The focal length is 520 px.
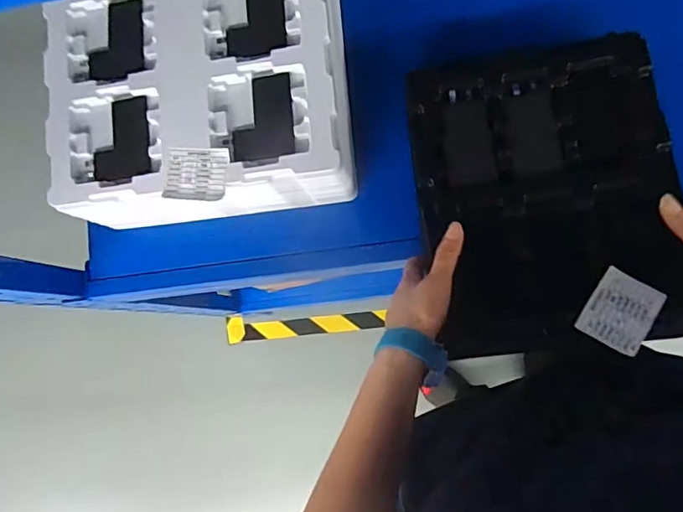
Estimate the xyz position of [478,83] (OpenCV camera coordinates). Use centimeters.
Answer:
(13.1, -16.4, 50.6)

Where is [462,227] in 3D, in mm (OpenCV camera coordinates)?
(107, -25, 464)

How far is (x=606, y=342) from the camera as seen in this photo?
1.388ft

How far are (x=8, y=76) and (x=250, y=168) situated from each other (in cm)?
26.7

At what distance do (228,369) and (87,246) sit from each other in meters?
1.88

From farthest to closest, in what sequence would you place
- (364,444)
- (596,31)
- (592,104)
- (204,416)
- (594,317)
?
(204,416), (596,31), (592,104), (594,317), (364,444)

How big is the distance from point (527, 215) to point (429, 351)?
155mm

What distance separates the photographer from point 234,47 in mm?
491

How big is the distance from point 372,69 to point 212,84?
0.28 meters

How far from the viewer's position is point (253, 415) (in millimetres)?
2309

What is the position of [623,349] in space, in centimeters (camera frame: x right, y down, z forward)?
(22.7, 7.5, 42.0)

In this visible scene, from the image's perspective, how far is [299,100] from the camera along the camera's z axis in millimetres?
475

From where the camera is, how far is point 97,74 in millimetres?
512

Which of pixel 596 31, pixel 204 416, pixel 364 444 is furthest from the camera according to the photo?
pixel 204 416

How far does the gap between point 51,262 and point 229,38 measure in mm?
295

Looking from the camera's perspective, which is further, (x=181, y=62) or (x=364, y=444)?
(x=181, y=62)

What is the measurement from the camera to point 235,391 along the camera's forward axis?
92.65 inches

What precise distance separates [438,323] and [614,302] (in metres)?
0.15

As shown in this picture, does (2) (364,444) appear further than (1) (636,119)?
No

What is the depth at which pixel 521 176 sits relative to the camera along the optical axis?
0.48m

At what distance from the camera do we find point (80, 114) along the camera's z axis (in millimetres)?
506

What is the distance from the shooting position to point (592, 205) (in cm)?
45.6

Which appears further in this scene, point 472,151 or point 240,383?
point 240,383
